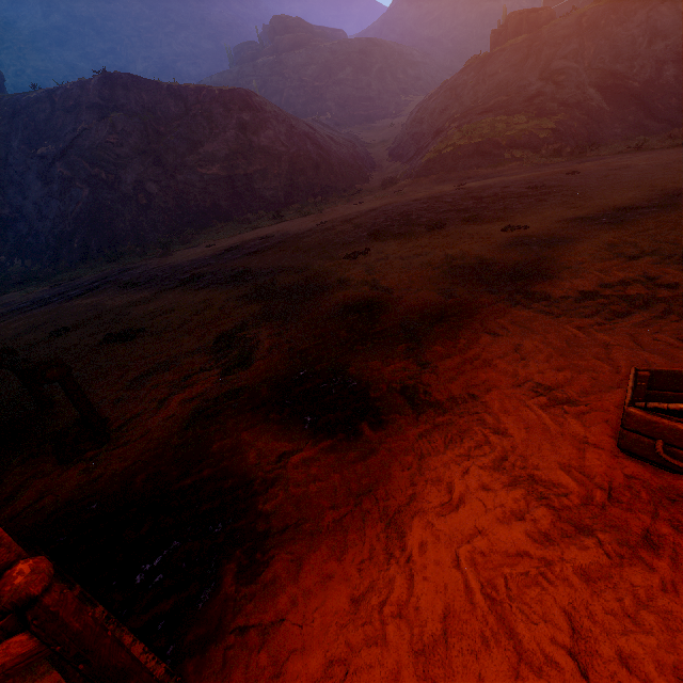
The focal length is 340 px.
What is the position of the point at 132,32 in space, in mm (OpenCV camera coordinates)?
(-42231, -62537, 69125)

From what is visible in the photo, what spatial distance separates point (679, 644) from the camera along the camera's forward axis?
138cm

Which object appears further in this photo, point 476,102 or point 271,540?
point 476,102

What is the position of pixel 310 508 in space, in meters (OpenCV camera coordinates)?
(-0.21, 1.13, 2.31)

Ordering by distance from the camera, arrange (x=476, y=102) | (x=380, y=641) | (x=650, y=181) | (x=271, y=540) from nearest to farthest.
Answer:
(x=380, y=641) → (x=271, y=540) → (x=650, y=181) → (x=476, y=102)

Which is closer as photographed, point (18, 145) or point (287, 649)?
point (287, 649)

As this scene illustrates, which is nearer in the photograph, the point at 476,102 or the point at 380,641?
the point at 380,641

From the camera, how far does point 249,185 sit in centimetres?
2470

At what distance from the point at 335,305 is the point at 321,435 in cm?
313

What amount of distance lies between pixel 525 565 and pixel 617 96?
93.8ft

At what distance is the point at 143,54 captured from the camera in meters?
68.4

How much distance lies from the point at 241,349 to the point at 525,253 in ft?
15.5

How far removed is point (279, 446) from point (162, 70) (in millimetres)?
92173

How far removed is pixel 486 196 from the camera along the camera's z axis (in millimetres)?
12484

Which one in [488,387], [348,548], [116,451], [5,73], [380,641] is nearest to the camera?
[380,641]

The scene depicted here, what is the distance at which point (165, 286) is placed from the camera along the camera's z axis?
406 inches

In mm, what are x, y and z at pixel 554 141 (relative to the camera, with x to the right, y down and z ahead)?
(11738, -11032, 18828)

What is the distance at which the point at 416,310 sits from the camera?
486 centimetres

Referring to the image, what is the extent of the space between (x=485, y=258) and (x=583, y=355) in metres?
3.11

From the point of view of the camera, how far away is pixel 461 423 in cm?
271

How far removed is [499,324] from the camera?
13.0 ft

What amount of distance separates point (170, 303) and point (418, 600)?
27.0 ft

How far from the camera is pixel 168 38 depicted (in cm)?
6938
